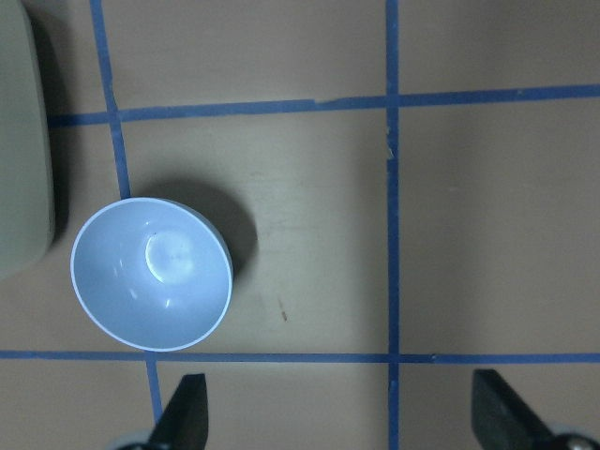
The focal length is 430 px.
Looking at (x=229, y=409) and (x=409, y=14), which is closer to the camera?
(x=409, y=14)

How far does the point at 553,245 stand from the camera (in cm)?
34.2

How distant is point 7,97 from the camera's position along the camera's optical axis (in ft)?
0.97

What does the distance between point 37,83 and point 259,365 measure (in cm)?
29.1

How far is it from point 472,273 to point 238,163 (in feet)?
0.68

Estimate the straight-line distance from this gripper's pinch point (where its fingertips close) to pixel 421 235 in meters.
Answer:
0.21

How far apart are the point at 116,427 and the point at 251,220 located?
10.16 inches

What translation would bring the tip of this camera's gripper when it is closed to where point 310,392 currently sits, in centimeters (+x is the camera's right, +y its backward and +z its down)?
(-0.6, -23.3, 9.4)

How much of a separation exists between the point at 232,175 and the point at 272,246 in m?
0.07

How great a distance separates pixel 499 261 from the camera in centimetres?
34.8

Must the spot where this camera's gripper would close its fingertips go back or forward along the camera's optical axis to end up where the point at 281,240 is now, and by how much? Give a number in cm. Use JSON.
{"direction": "forward", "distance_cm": 19.7}

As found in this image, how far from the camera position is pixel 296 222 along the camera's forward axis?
13.86 inches

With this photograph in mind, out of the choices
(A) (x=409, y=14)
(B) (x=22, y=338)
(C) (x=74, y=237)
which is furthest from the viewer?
(B) (x=22, y=338)

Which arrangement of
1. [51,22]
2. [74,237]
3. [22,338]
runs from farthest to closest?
[22,338] > [74,237] > [51,22]

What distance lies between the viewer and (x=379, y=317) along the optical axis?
1.209ft

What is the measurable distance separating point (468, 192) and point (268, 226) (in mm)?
160

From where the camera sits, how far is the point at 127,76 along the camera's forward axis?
1.096 ft

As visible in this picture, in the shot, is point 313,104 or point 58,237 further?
point 58,237

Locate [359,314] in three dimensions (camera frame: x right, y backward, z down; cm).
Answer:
(4.7, -36.9, 7.7)

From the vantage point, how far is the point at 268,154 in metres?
0.34

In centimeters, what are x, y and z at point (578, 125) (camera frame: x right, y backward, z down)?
(20.2, -31.7, -7.3)

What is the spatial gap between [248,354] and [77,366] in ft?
0.54

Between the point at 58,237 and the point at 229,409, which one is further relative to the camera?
the point at 229,409

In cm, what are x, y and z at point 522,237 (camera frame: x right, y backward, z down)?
(17.2, -34.2, 1.1)

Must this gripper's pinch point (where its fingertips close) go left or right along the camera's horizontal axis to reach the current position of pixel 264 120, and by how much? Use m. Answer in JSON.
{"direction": "left", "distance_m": 0.042}

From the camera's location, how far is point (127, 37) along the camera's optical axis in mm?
327

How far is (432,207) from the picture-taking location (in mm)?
340
